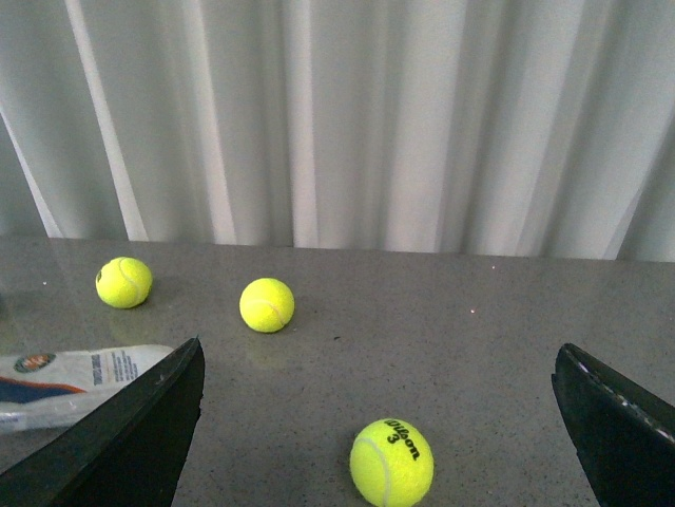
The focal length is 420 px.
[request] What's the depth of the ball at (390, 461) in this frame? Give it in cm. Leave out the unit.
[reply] 31.6
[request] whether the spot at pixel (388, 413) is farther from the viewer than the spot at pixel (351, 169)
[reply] no
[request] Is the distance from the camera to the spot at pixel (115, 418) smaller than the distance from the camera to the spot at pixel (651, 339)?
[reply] yes
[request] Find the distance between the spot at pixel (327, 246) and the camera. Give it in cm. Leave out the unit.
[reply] 72.8
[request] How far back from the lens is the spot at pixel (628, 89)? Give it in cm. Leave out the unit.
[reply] 58.7
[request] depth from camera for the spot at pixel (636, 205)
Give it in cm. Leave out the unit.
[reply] 66.0
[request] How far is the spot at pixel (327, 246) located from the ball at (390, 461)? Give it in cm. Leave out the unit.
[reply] 45.1
